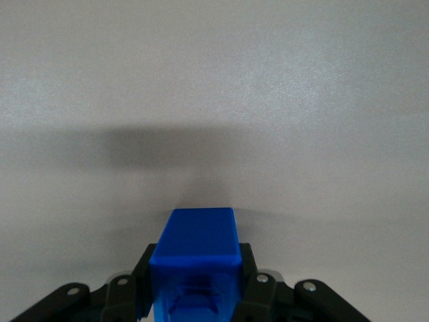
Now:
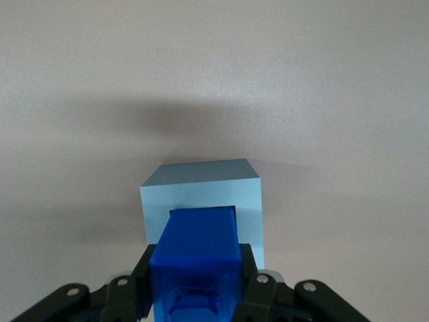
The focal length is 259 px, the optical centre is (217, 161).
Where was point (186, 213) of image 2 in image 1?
moved
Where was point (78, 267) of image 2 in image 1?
[345, 162]
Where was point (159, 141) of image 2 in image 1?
out of view
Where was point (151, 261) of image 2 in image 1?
on the gripper
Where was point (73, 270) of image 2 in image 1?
[337, 167]
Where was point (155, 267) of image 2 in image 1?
on the gripper
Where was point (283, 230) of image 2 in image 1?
out of view
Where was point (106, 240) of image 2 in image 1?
[394, 110]
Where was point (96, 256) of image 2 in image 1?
[374, 140]
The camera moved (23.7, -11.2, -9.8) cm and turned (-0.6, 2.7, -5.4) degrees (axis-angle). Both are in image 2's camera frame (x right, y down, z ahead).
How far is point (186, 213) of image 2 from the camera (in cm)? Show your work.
Match in image 1: it moved, so can't triangulate
Estimated depth ≈ 18.4 cm
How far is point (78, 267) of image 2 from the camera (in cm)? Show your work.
Match in image 1: (345, 162)
Lens distortion: small
Without the rotation = (345, 162) rotated by (0.6, -2.7, 5.4) degrees = (330, 171)
Parallax in x = 330 - 78 = 252 px
Pixels from centre = 330 - 217 = 113 px
Depth = (focal length * move right - pixels from centre * move ahead) / parallax = (259 * 23.7 - 113 * (-9.8)) / 252 = (6138.3 - (-1107.4)) / 252 = 7245.7 / 252 = 28.8 cm
